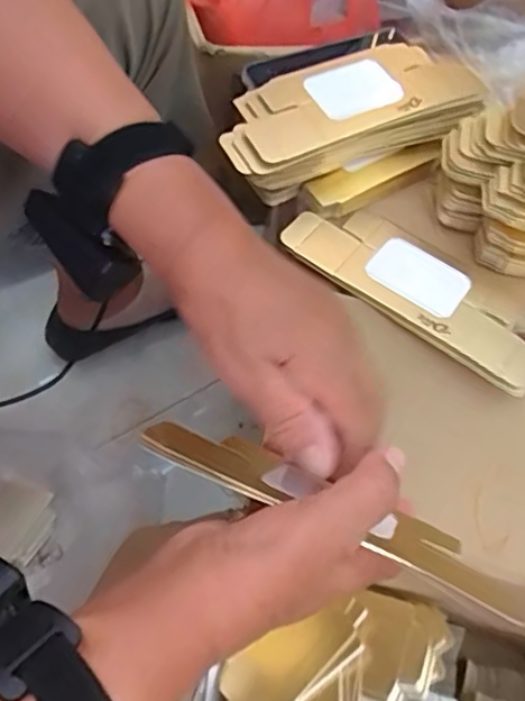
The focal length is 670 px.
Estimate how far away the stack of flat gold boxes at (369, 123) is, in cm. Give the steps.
Opposite edges: (229, 160), (463, 65)
True size ≈ 20.4 cm
Apparent size = √((463 − 229)² + (160 − 65)²) = 253 px
Distance = focal length × true size ÷ apparent size = 670 × 20.4 ÷ 253 = 54.0 cm
